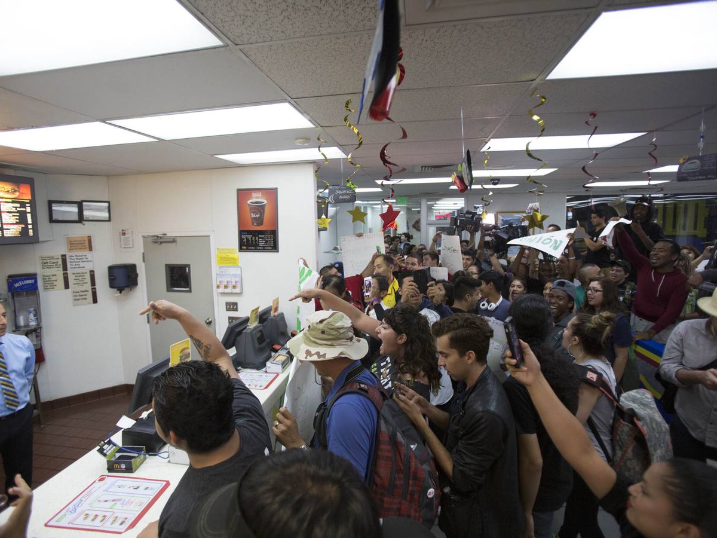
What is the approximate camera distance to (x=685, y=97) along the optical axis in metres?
2.27

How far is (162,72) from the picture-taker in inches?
65.2

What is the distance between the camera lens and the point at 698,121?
2854 mm

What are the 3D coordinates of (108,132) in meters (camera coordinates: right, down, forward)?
(-2.03, -1.11, 2.67)

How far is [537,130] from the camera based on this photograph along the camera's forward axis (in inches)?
116

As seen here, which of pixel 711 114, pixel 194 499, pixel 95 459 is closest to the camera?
pixel 194 499

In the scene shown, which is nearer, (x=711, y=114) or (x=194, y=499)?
(x=194, y=499)

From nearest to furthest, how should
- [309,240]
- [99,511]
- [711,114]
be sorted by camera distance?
[99,511] < [711,114] < [309,240]

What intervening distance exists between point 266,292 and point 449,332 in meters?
3.32

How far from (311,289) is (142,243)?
3.76m

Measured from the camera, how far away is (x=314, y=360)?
1468mm

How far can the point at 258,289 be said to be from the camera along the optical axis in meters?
4.47

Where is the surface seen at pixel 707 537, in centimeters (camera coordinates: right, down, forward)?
(76, 58, 74)

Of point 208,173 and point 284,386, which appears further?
point 208,173

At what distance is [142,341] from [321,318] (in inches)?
177

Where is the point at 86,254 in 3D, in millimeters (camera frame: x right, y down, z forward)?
(-3772, -202, 4553)

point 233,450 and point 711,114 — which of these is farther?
point 711,114

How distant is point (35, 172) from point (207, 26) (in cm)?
446

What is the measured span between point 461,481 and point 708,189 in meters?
11.7

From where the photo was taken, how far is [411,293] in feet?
9.56

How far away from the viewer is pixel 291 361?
3.40 metres

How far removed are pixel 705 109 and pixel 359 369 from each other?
3.25 m

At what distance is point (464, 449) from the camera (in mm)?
1376
